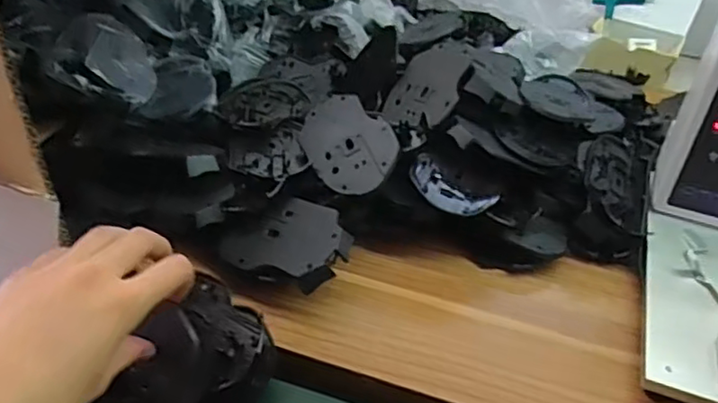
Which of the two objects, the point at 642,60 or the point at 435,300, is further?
the point at 642,60

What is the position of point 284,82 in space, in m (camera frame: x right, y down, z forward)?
(-0.080, -0.128, 0.678)

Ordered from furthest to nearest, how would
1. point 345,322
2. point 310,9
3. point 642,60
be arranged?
point 642,60 > point 310,9 > point 345,322

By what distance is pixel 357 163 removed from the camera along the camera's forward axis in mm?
535

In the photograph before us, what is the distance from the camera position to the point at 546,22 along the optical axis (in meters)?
1.023

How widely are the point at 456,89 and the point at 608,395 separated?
28.5 centimetres

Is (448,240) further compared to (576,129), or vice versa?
(576,129)

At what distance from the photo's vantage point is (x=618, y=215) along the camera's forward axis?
0.547 m

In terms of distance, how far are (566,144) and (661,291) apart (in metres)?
0.157

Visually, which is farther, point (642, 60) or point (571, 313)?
point (642, 60)

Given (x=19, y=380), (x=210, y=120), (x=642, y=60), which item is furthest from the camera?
(x=642, y=60)

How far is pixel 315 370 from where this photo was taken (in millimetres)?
450

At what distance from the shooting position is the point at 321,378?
1.476ft

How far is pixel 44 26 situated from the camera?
0.646 metres

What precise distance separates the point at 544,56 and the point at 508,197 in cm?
27.1

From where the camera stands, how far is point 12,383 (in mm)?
304

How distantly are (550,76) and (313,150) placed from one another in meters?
0.325

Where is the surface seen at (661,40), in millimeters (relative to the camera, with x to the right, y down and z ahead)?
(440, -234, 920)

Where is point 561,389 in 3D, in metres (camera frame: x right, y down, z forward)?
(0.147, 0.137, 0.459)

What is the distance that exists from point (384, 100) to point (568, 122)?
175 millimetres

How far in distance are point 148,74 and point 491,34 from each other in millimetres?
468

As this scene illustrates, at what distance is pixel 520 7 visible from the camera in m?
1.024

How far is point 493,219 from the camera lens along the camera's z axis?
513mm
